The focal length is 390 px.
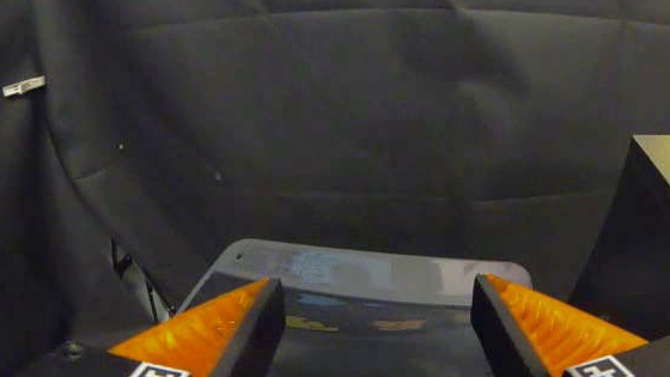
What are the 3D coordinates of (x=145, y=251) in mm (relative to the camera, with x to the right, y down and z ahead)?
(-504, 210, 950)

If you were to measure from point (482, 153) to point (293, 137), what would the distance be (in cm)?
35.0

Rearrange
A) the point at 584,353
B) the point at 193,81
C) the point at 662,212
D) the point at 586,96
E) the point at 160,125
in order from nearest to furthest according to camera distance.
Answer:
the point at 584,353, the point at 662,212, the point at 586,96, the point at 193,81, the point at 160,125

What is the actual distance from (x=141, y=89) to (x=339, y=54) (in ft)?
1.386

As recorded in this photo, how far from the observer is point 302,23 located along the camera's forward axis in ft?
1.951

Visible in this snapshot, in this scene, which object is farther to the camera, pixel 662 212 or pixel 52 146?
pixel 52 146

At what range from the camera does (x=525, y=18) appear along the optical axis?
1.716ft

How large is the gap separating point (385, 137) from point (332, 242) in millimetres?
303

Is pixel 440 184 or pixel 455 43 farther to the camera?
pixel 440 184

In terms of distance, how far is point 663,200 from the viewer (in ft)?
0.568

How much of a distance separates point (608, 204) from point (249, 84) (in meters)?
0.772

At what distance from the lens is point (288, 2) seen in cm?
57.7

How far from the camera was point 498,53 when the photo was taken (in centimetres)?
56.5

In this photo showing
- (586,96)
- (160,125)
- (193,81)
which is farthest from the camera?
(160,125)

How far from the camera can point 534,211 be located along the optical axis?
0.718m

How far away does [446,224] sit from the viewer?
770mm

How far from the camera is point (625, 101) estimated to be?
1.825 ft

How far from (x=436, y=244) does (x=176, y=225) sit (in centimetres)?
61.3

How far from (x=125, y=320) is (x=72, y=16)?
954mm

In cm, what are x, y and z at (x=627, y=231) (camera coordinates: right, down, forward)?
(20.4, 4.5, 22.2)

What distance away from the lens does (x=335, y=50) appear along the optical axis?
24.18 inches

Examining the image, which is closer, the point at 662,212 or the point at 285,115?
the point at 662,212

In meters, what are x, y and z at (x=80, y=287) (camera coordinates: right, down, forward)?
(-0.717, 0.353, 0.903)
